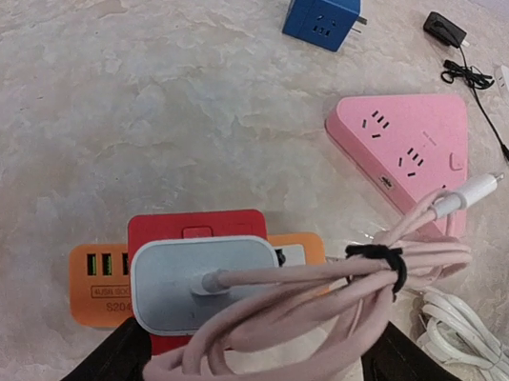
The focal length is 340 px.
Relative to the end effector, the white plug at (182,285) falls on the left.
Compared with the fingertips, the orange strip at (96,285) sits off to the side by 8.9 cm to the left.
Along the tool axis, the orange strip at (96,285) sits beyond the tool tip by 6.2 cm.
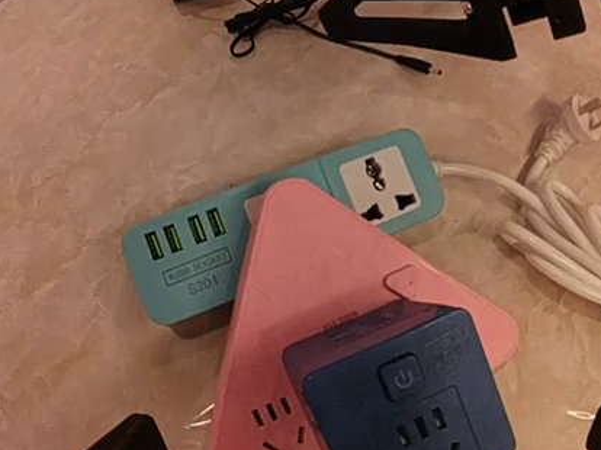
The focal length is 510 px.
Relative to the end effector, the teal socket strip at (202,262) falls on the left.
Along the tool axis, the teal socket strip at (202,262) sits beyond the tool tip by 12.5 cm.
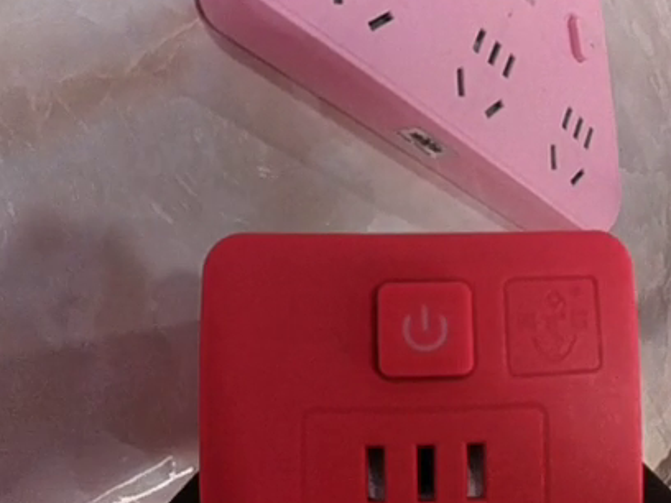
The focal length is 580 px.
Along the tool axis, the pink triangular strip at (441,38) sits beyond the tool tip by 8.7 cm.
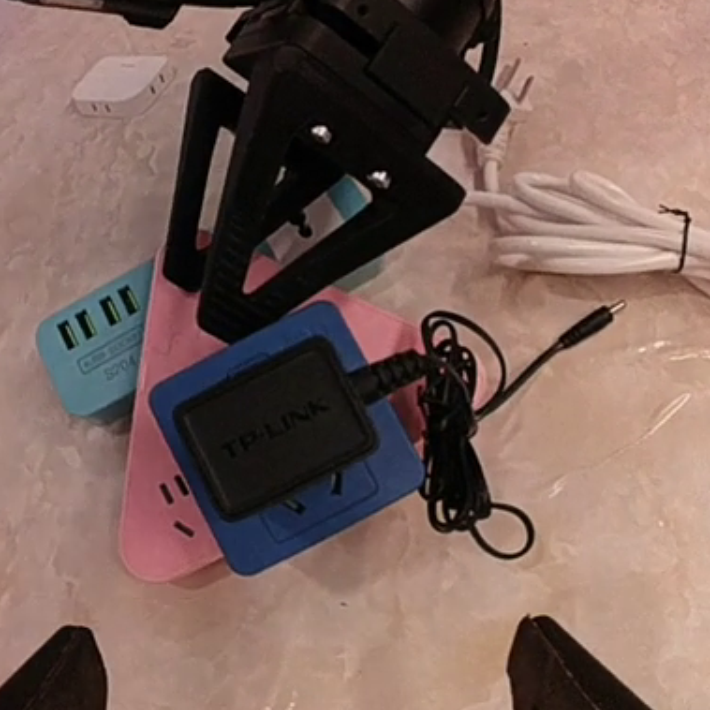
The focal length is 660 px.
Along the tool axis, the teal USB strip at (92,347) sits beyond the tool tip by 18.1 cm.
